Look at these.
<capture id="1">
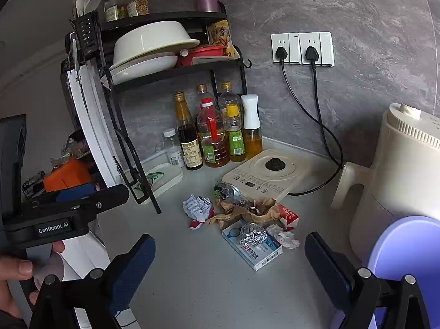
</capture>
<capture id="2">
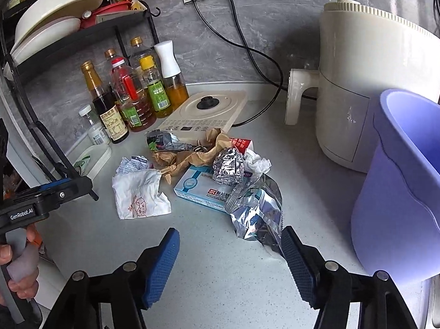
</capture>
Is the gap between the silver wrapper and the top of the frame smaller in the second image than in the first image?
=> Yes.
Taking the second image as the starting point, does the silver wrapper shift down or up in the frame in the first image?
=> Down.
